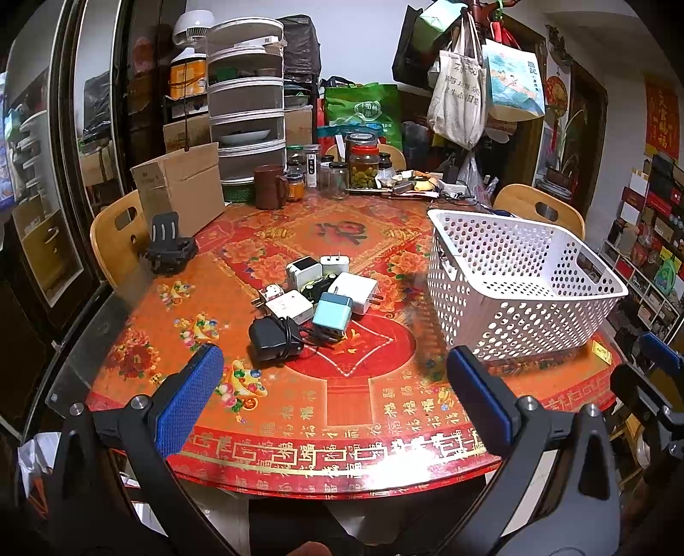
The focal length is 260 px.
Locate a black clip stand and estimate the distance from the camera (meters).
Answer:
[169,248], 0.437 meters

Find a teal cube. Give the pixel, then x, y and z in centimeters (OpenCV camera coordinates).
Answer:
[332, 309], at (-0.3, 4.9, 32.5)

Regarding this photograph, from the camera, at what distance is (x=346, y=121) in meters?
1.147

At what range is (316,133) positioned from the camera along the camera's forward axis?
3.807ft

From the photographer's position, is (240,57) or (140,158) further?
(140,158)

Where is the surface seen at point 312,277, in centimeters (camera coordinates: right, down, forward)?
(-3.3, 1.1, 38.6)

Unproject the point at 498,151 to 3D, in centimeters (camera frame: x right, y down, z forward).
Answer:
(82.3, -59.8, 104.1)

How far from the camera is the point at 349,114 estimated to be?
3.753 ft

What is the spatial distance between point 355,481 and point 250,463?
101 mm

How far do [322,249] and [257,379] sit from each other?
0.998 ft

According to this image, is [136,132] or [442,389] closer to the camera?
[442,389]

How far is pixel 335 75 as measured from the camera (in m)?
1.257

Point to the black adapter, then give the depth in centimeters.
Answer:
(271, 339), 28.3 centimeters

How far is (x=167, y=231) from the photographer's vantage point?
0.440m

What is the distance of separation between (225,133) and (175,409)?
2.689ft

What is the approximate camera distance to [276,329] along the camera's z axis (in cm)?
29.4

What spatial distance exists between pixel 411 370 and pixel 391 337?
0.059 m

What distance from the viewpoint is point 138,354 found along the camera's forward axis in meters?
0.285

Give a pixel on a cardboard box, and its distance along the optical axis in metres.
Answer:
(179, 192), 0.495 metres

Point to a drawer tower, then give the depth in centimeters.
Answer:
(246, 99), 60.6 centimeters

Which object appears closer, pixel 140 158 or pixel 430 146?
pixel 140 158

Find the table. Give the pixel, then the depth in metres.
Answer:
(342, 410), 0.249 metres

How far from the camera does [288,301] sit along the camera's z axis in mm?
352
